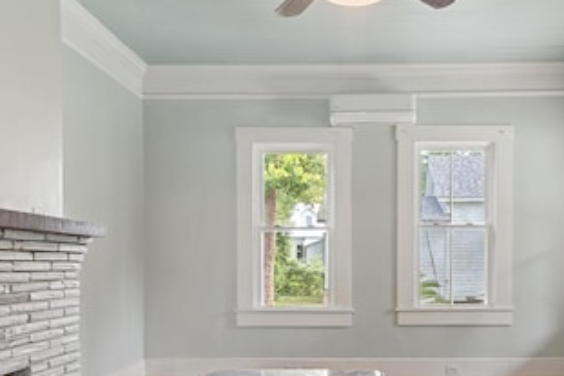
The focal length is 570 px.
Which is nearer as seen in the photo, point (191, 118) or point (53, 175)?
point (53, 175)

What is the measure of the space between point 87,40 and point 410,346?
341cm

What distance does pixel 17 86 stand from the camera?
3.15m

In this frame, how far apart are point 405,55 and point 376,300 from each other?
2.07 meters

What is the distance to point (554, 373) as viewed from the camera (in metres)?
4.53

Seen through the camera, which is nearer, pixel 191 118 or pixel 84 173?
pixel 84 173

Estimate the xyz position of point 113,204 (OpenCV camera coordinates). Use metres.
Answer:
(-1.26, 0.15, 4.73)

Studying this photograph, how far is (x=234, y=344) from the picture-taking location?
506 cm

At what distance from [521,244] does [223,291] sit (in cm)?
265

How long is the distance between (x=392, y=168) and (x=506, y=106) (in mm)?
1139

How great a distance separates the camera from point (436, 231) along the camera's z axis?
16.2 feet

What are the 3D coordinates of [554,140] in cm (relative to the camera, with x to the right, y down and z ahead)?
(239, -43, 481)

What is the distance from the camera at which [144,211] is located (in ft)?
17.4

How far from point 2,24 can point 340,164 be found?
2.73 metres

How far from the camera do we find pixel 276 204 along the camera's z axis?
17.2 ft

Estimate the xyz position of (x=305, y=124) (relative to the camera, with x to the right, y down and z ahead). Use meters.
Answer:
(0.23, -0.54, 5.17)

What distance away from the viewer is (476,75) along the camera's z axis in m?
4.92

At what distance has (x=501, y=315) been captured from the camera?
183 inches

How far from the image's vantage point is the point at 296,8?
116 inches

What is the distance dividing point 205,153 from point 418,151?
1.86m

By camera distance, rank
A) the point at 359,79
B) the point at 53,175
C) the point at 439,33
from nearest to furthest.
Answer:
the point at 53,175 < the point at 439,33 < the point at 359,79

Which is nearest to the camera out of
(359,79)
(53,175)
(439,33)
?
(53,175)
